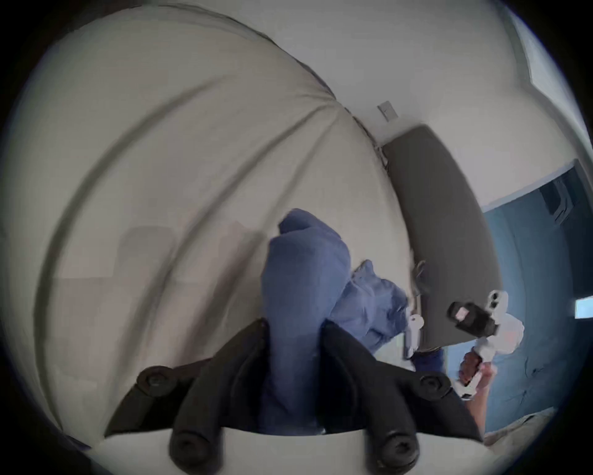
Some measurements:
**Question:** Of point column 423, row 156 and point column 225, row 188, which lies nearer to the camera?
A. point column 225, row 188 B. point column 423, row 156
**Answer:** A.

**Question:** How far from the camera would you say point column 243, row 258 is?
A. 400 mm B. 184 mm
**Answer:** B.

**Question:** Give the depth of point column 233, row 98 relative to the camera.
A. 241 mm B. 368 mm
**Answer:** A.

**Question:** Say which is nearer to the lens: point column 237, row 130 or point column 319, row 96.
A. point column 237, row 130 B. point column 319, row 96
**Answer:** A.

